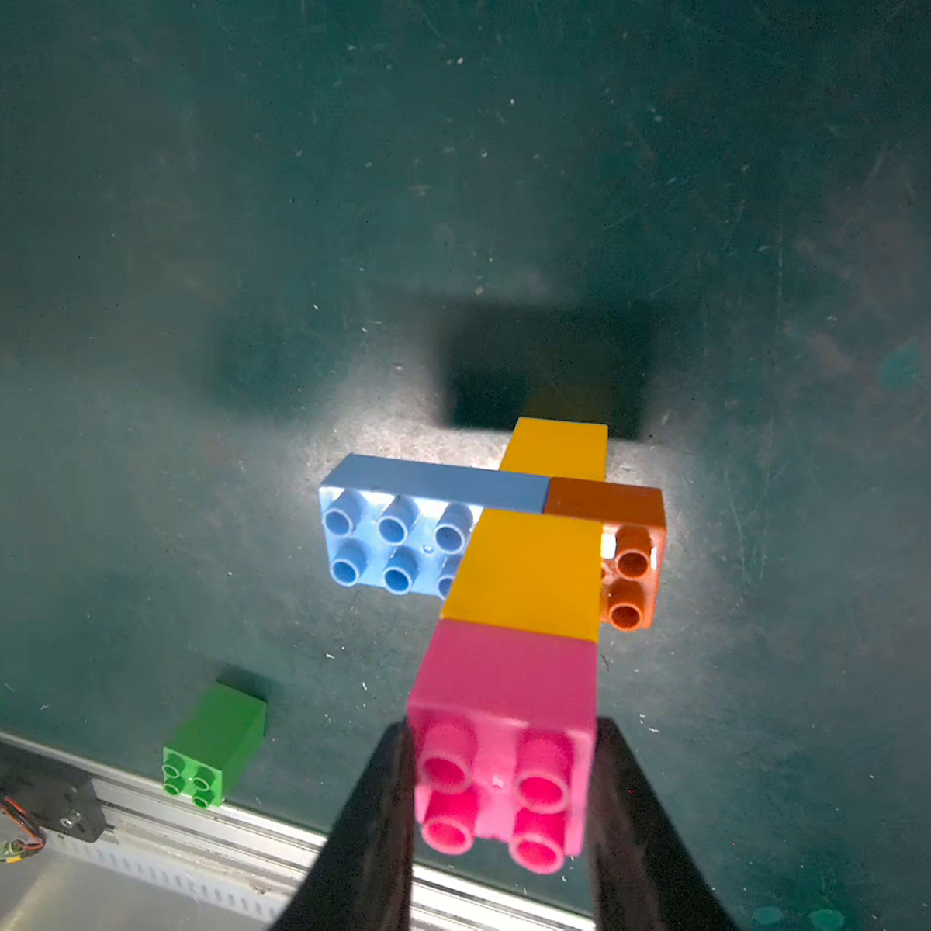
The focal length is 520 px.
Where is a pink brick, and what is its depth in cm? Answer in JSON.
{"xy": [503, 690], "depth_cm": 8.9}
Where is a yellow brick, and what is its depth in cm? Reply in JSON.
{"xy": [530, 567], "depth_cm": 11.6}
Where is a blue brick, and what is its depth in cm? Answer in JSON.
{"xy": [400, 512], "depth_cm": 14.0}
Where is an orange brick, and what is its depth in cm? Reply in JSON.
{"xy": [628, 509], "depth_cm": 13.6}
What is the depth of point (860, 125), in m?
0.137
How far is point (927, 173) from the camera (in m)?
0.138
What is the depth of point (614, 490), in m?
0.143
